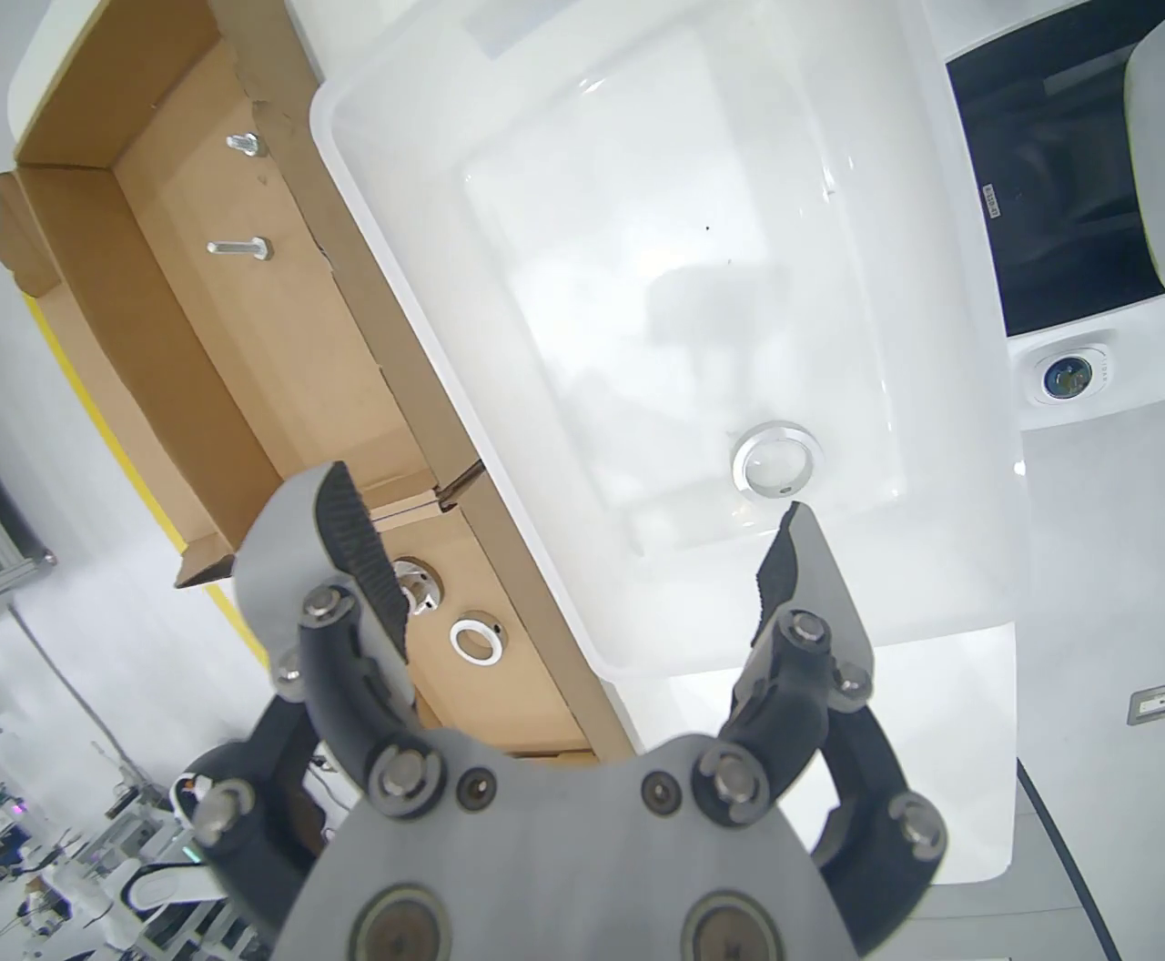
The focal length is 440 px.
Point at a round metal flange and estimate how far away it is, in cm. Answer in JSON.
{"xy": [778, 455], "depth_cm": 25.3}
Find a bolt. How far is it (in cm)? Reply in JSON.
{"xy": [734, 782], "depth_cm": 5.5}
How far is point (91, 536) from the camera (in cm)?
177.1
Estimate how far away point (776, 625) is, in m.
0.078
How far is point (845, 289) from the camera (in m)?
0.214
